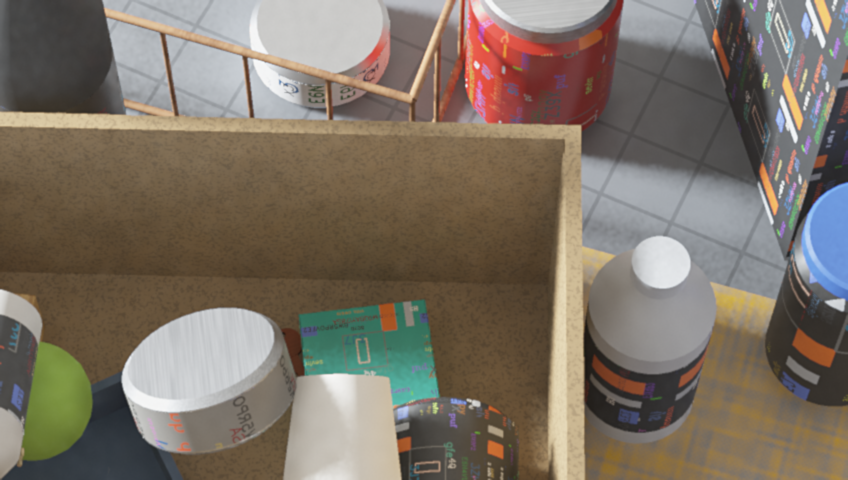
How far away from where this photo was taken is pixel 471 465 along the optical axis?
1219 mm

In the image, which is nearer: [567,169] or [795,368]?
[567,169]

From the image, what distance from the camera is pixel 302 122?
1.214 metres

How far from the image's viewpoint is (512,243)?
1.313 metres

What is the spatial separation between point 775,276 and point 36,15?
465 mm

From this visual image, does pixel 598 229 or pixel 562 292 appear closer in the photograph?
pixel 562 292

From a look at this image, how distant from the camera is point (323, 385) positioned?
3.847ft

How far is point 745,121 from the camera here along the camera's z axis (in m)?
1.393

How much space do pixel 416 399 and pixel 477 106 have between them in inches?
8.26

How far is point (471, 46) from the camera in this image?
4.479ft

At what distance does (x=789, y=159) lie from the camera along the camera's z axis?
1.316 m

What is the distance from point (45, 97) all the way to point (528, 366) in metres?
0.318

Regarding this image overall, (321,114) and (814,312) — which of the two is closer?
(814,312)

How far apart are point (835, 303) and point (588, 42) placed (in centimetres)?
21.6

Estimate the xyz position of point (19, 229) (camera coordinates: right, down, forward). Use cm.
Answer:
(-22.9, -0.6, 131.2)

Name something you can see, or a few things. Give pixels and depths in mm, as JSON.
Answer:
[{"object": "can", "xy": [209, 381], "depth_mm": 1155}]

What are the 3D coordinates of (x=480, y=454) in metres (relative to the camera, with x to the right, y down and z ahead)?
(0.030, 0.114, 1.224)

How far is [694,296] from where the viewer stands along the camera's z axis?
1.214m
